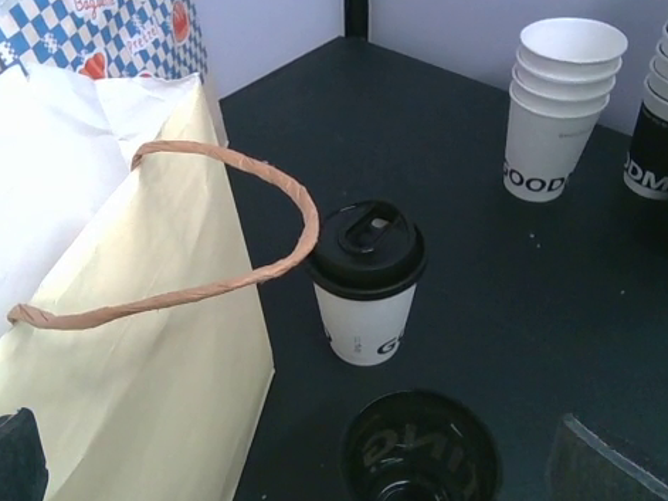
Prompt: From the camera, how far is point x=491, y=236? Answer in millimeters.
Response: 558

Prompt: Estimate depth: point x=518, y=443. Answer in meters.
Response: 0.409

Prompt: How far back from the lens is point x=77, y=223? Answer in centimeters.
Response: 33.9

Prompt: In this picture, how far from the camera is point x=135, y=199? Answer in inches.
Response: 8.3

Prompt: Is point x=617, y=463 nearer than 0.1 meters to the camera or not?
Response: Yes

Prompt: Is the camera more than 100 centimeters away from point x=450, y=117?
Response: No

